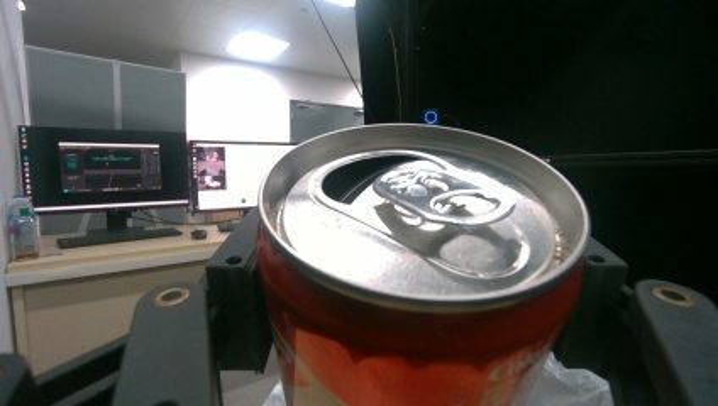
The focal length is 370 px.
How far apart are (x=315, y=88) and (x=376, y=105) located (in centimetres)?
405.3

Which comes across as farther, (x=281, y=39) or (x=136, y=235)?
(x=281, y=39)

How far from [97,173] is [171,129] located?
62.9cm

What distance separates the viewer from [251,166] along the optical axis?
194.2 cm

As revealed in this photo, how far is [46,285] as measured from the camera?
1199 millimetres

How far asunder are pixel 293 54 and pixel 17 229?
4.310 meters

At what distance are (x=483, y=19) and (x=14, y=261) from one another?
1.797m

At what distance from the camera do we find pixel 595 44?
103.7cm

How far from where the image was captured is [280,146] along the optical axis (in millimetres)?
2023

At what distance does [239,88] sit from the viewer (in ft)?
15.477

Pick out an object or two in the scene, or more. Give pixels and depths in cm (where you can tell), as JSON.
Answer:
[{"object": "can", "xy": [424, 279]}, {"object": "desk", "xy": [124, 256], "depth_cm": 133.8}]

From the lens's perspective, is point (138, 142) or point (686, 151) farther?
point (138, 142)

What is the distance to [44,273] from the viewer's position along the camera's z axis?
117.5cm

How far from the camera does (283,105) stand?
5106 mm

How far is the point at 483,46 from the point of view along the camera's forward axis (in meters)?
1.322

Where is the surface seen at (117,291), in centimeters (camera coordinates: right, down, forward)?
(-87.3, 32.0, 131.9)

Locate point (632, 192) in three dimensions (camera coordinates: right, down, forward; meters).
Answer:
(0.757, -0.031, 1.011)

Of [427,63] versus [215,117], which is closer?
[427,63]
